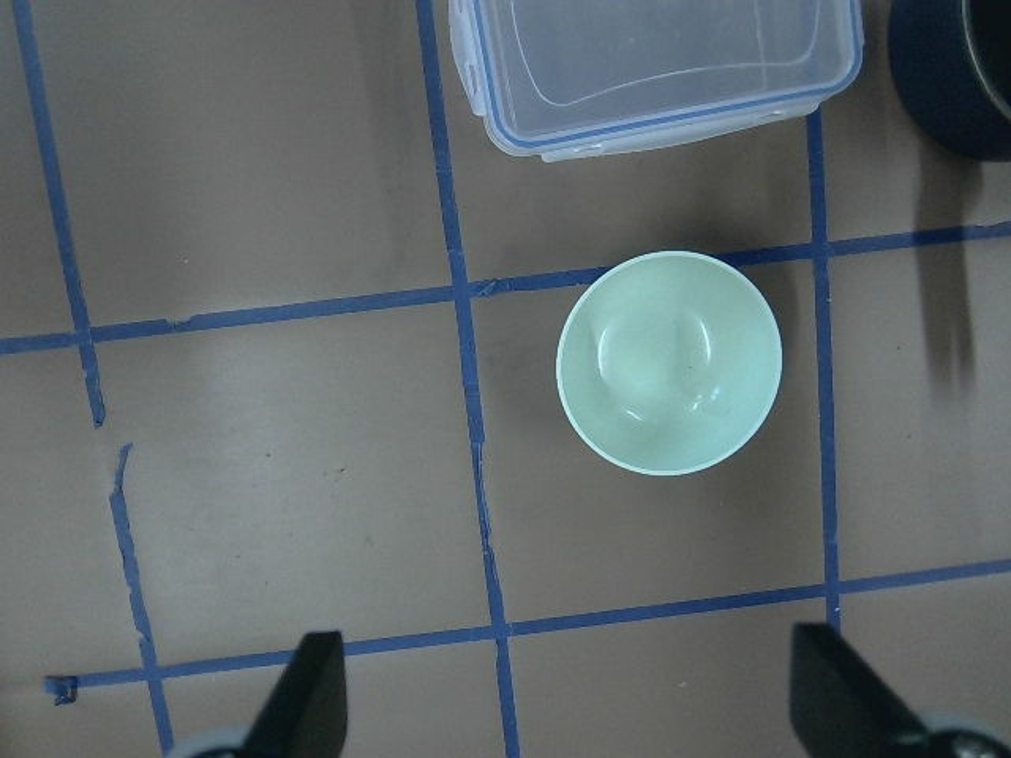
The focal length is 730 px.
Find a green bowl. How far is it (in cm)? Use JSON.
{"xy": [668, 367], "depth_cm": 49.0}
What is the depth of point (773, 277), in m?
0.488
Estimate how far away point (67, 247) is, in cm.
46.7
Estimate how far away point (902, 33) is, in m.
0.442
